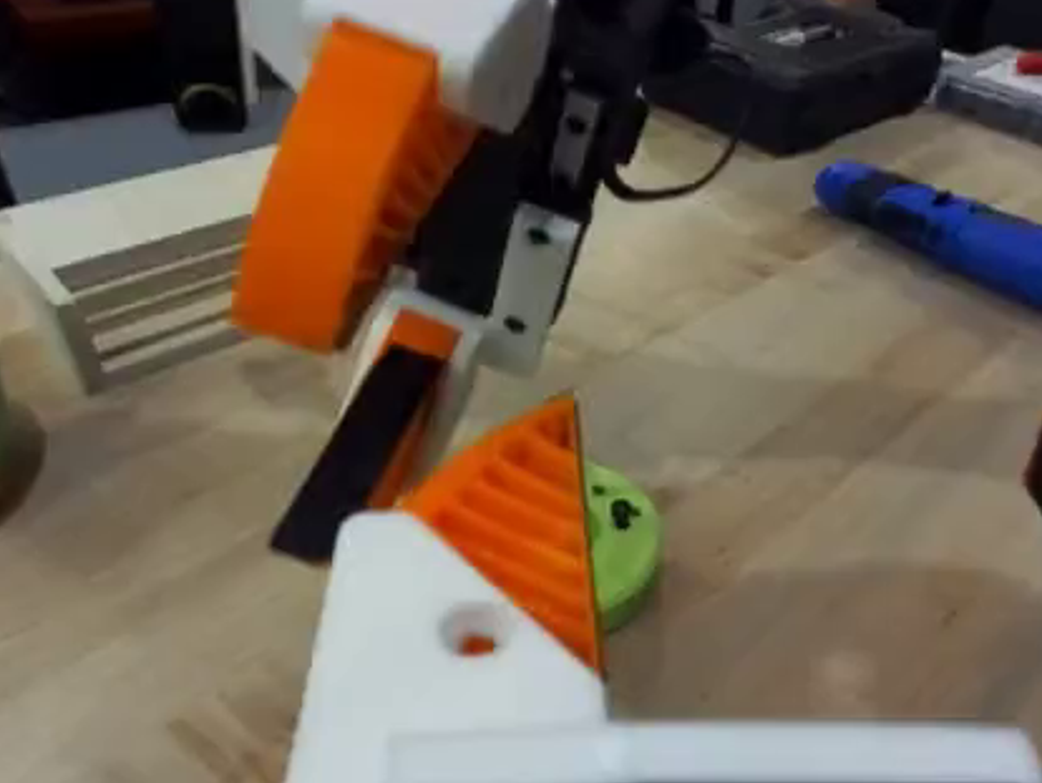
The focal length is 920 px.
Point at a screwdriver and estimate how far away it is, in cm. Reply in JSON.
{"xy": [1030, 260], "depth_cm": 54.6}
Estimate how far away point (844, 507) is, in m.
0.418
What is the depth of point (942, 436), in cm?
46.2
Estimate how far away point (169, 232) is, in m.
0.475
